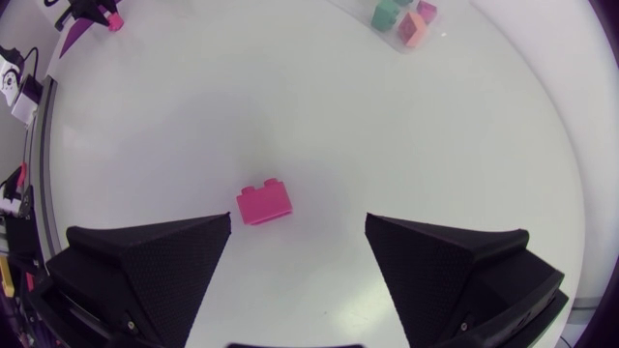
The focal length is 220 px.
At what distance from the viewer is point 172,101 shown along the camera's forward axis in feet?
0.621

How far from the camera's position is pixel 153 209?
0.159 m

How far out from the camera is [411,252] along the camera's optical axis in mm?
65

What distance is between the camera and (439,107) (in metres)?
0.193

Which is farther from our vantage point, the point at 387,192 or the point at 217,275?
the point at 387,192

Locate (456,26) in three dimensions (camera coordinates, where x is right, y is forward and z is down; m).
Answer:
(0.260, 0.245, -0.229)

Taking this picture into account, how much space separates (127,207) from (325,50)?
25.4 cm

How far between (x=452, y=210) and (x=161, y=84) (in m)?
0.321

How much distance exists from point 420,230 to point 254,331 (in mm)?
151

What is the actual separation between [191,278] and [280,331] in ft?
0.374

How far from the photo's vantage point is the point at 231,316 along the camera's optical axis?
0.136m

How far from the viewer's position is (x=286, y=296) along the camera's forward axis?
143 mm

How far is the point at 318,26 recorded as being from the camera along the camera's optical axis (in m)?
0.221

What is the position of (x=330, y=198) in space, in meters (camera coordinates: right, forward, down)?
(0.022, 0.165, 0.027)

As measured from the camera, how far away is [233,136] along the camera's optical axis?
0.586 feet

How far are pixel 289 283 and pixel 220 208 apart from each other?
0.258 ft

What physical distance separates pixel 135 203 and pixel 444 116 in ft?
1.033

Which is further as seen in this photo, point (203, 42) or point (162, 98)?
point (203, 42)

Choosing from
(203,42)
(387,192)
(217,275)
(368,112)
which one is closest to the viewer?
(217,275)

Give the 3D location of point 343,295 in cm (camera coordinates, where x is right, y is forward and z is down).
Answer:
(3.3, 14.3, 10.1)

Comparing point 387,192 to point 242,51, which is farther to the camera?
point 242,51

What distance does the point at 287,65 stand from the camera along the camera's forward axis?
20.2cm

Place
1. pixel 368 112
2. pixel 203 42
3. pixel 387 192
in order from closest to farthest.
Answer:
pixel 387 192, pixel 368 112, pixel 203 42
